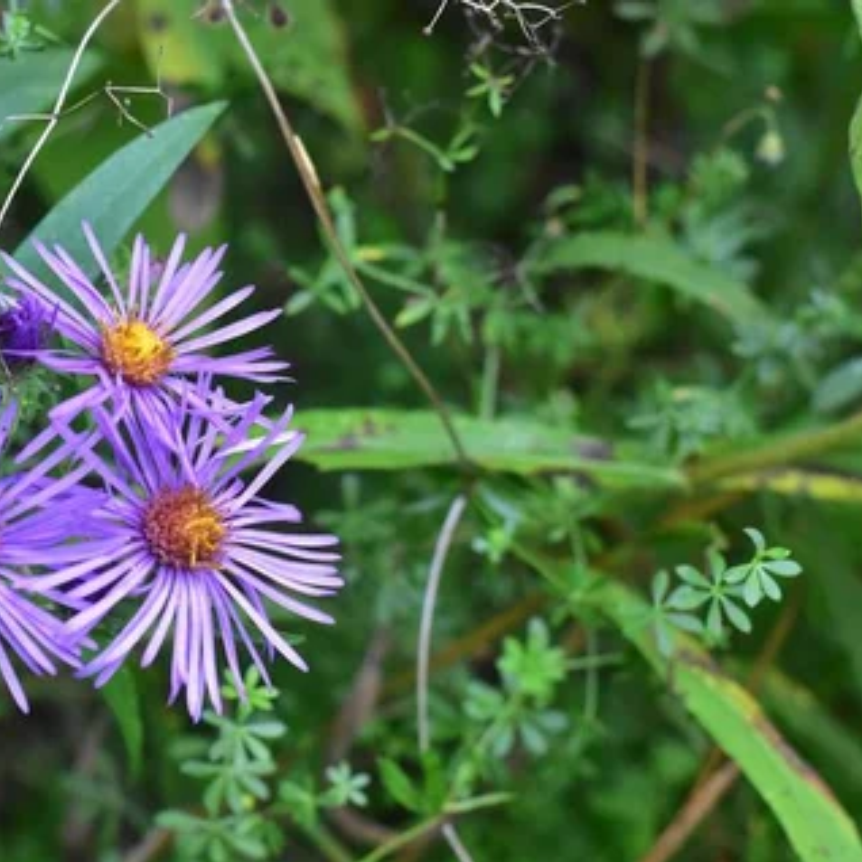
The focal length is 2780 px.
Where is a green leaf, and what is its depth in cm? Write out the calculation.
Location: (481, 443)
Opposite edges: (299, 424), (681, 473)
Apparent size = √((681 - 299)² + (473 - 424)²) = 385 px
Physical size ≈ 5.6 cm
Distance = focal length · physical size / apparent size = 2780 · 5.6 / 385 = 40.4 cm
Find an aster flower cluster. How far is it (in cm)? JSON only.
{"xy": [82, 505], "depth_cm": 32.4}
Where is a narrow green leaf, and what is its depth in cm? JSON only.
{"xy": [798, 819], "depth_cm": 39.0}
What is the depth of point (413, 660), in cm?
47.4
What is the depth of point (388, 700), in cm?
47.3
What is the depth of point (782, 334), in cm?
45.0
